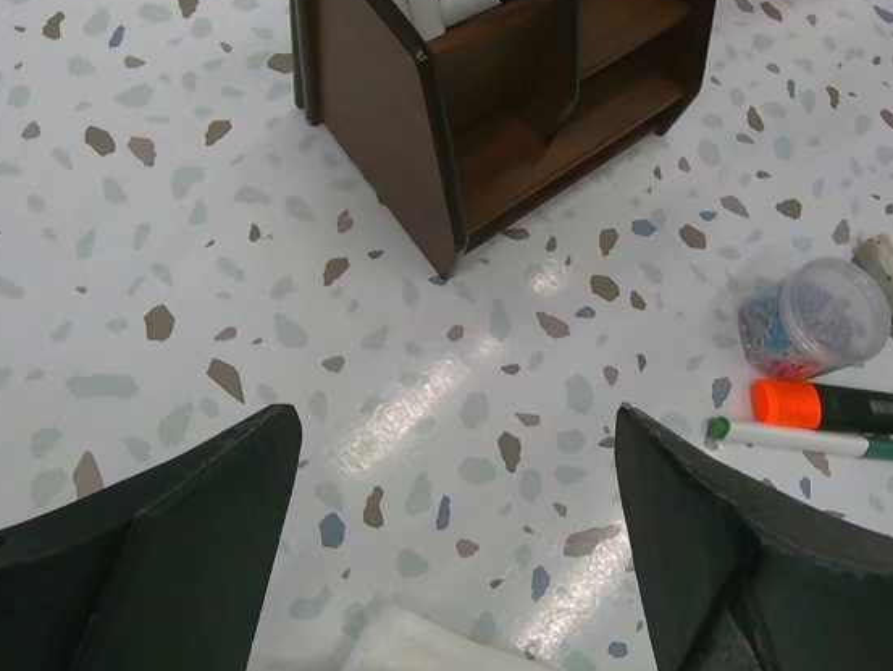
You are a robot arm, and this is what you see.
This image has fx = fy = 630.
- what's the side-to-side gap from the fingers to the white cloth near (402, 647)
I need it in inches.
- 1.2 in left, roughly.
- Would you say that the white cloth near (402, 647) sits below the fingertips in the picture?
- Yes.
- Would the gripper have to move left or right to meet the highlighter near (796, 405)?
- The highlighter near (796, 405)? right.
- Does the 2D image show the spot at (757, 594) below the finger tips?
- Yes.
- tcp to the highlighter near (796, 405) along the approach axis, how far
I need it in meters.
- 0.113 m forward.
